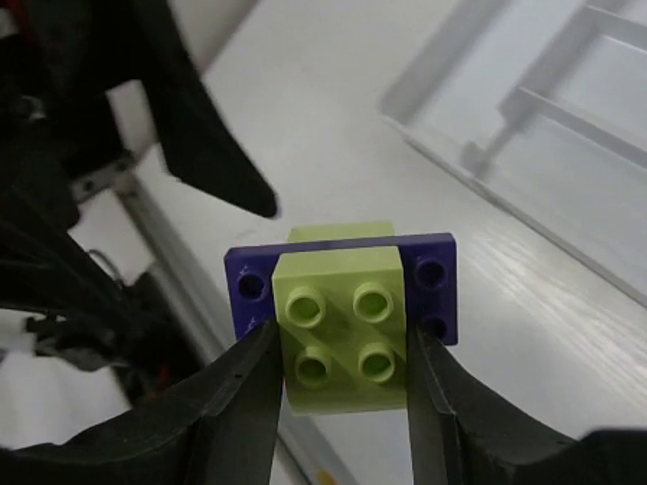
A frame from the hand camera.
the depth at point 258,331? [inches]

Roughly 5.2 in from the viewpoint.

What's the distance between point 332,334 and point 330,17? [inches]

approx 23.6 in

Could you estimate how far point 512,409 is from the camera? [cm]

Close to 8.5 cm.

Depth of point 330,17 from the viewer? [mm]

It's about 666 mm away.

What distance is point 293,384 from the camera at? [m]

0.143 m or so.

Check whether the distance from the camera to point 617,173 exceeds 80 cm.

no

